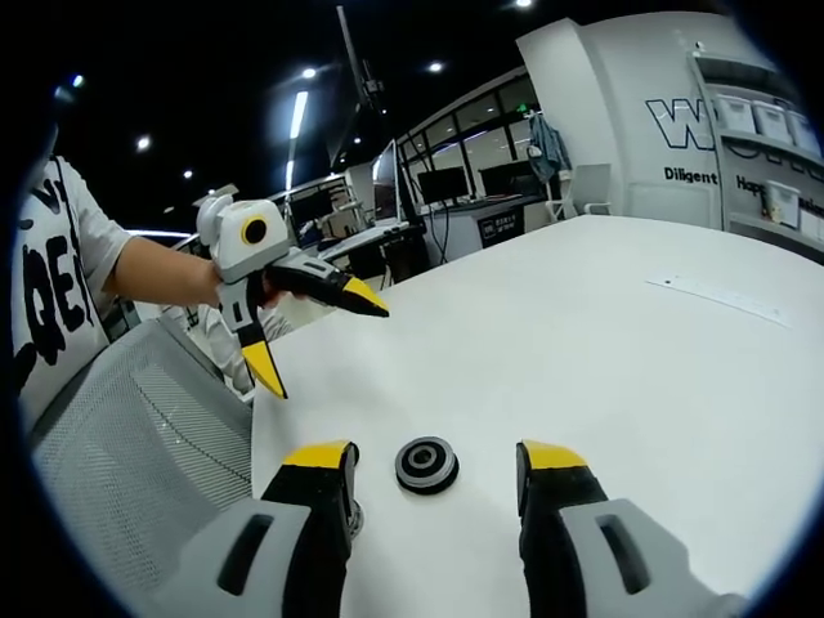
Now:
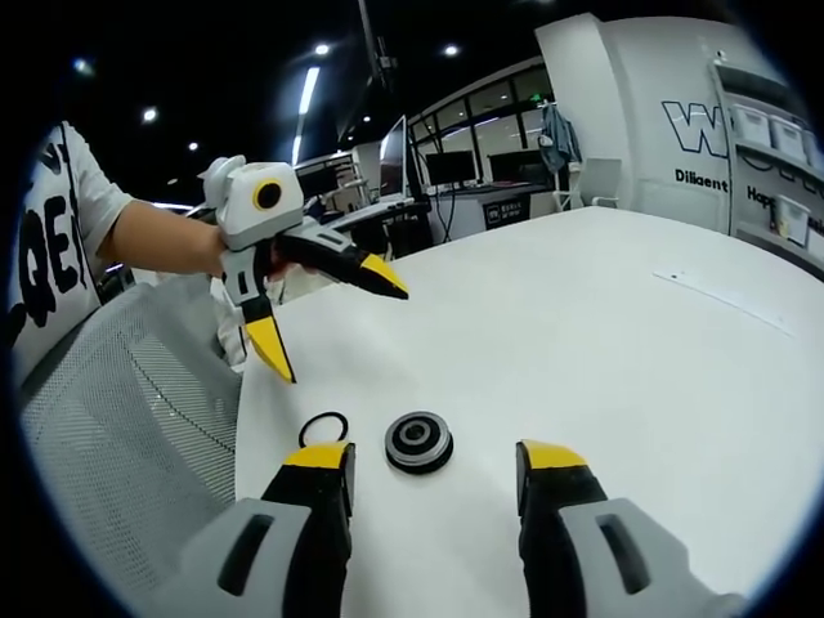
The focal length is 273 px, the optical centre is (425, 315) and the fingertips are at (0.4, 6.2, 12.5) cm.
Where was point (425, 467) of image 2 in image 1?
[433, 488]
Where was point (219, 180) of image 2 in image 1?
[210, 220]
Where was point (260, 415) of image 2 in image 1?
[272, 443]
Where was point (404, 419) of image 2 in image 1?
[412, 444]
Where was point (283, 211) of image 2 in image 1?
[270, 245]
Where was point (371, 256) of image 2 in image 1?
[353, 280]
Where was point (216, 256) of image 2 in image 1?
[213, 289]
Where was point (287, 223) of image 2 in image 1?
[275, 255]
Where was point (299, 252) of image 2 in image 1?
[288, 281]
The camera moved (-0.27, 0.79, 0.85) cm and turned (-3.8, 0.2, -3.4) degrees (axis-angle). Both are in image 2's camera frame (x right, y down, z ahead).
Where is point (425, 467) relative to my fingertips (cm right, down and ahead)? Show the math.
Same point in image 1: (433, 488)
Lens distortion: too large to triangulate
Depth by eye ~ 14.9 cm
Right of the camera ~ 0.0 cm
Down from the camera ~ 9.3 cm
Offset = (right, down, depth) - fingertips = (0.0, 9.3, 14.9) - (0.4, 6.2, 12.5) = (-0.4, 3.1, 2.4) cm
Between the fingers? no
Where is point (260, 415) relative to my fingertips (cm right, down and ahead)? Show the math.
Same point in image 1: (272, 443)
Lens distortion: too large to triangulate
Depth by eye ~ 22.6 cm
Right of the camera ~ -16.6 cm
Down from the camera ~ 10.1 cm
Offset = (right, down, depth) - fingertips = (-16.6, 10.1, 22.6) - (0.4, 6.2, 12.5) = (-17.0, 3.9, 10.1) cm
Between the fingers? no
